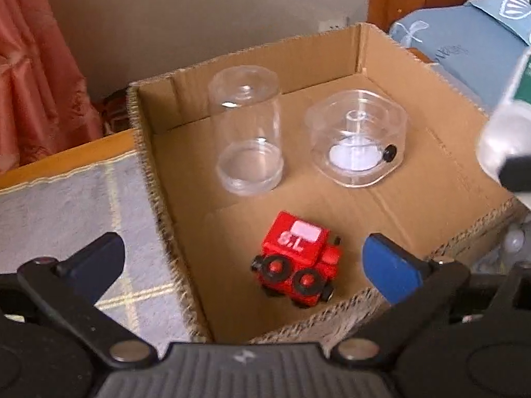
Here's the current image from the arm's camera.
(1) The red toy train seen at <295, 266> is how far from the camera? Reply in plain English.
Solution: Estimated at 0.229 meters.
(2) Would a 0.077 meters slot accommodate the red toy train seen at <295, 266> widthwise? Reply YES or NO.
Solution: YES
(3) What's the range from the camera to the cardboard box seen at <437, 203>? Reply in plain English.
Solution: Roughly 0.279 meters from the viewpoint.
